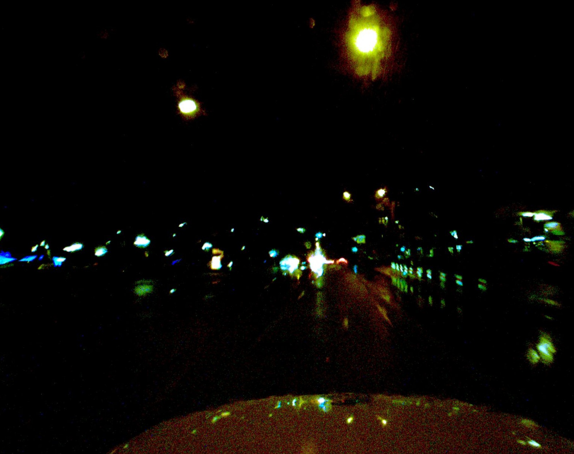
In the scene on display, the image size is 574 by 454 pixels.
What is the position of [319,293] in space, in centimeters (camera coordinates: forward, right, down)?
(1291, 118, 237)

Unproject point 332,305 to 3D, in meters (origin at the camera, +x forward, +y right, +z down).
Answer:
(9.90, 1.27, 2.16)

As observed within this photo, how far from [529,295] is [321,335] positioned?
564 centimetres

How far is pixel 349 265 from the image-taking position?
56.8m

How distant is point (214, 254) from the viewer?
1921 inches

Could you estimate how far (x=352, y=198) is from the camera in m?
56.8

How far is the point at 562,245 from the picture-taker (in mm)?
13652

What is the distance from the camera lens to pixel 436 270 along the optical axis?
554 inches

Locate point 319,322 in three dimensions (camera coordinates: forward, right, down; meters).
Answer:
(7.41, 0.68, 1.97)

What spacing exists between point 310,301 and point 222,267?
3901 cm

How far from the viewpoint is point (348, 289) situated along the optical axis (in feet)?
47.0

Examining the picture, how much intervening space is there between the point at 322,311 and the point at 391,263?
883 inches

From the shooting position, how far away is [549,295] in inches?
313

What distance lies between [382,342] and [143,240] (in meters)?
30.6

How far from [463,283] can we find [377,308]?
4.79 m

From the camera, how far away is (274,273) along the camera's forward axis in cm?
6724

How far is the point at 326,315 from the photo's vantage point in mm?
8136
